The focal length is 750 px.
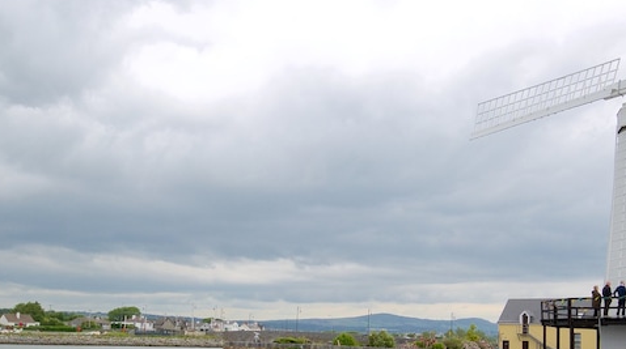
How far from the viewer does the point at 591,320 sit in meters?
25.3

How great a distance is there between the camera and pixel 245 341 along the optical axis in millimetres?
32755

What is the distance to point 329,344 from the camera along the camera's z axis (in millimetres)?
30498

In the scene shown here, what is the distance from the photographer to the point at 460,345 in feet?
134

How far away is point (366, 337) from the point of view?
49000 mm

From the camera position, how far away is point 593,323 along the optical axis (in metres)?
25.3
